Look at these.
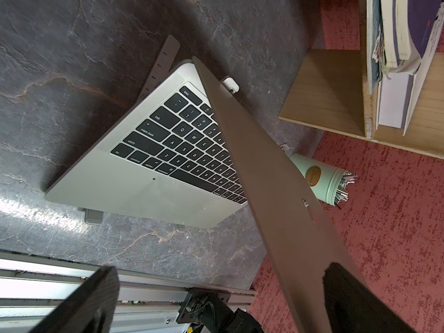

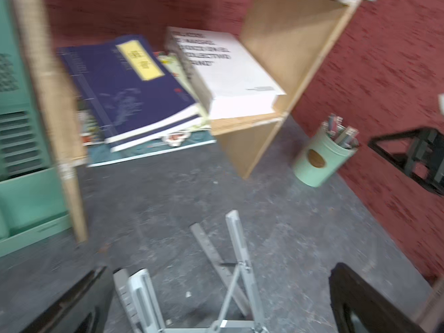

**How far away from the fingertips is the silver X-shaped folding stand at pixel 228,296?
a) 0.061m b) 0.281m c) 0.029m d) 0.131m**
b

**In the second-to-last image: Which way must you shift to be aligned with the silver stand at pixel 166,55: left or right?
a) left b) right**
a

